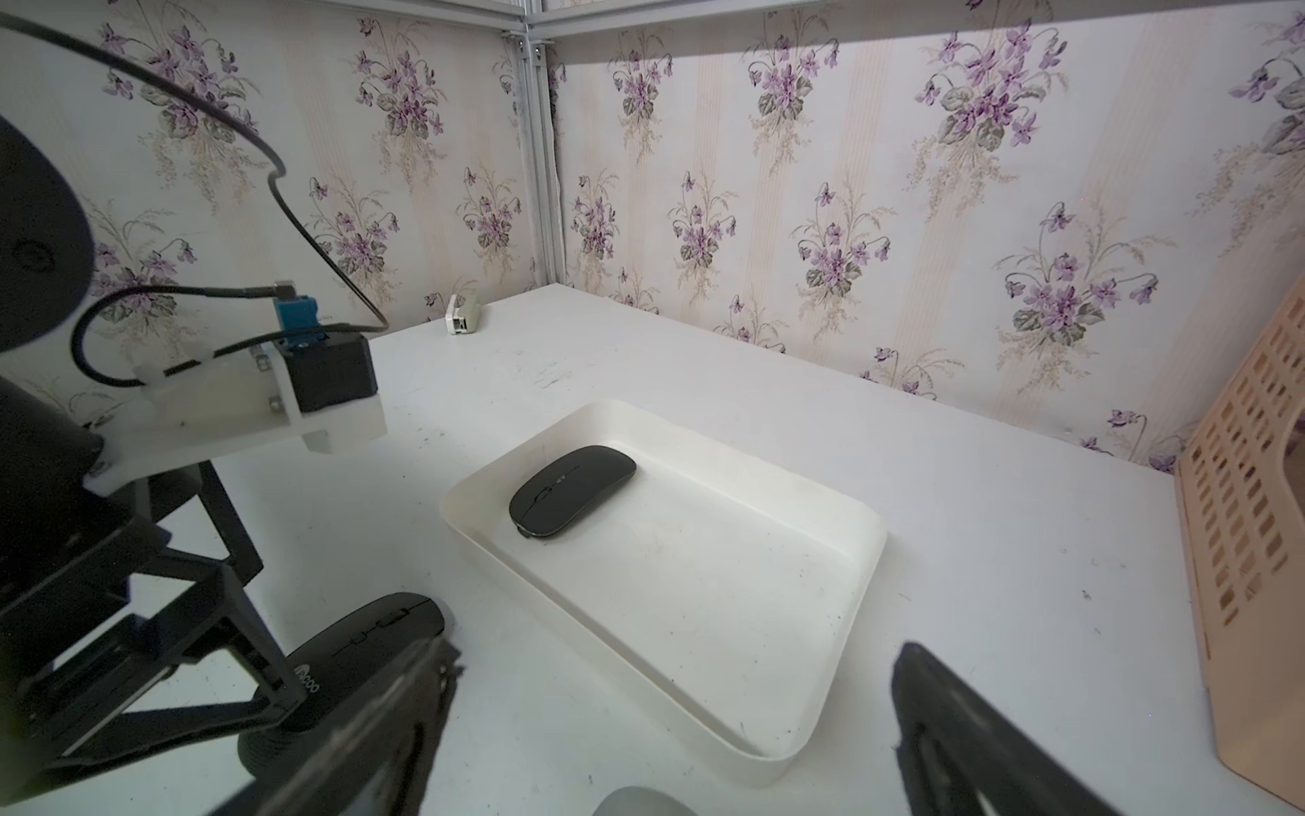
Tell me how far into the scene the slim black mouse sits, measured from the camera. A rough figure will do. 39 cm
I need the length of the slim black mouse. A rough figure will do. 10 cm
